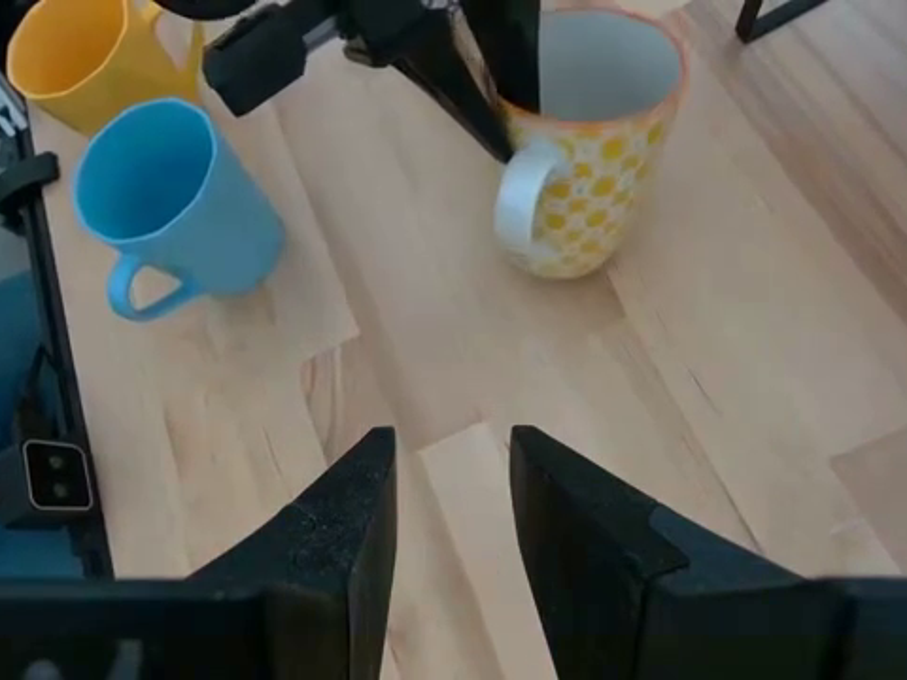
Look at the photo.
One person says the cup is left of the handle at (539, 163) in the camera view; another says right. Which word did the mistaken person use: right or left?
right
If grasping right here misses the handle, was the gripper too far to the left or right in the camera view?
left
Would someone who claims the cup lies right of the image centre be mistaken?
yes
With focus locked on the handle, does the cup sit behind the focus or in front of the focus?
behind the focus
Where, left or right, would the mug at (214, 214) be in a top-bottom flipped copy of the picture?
left
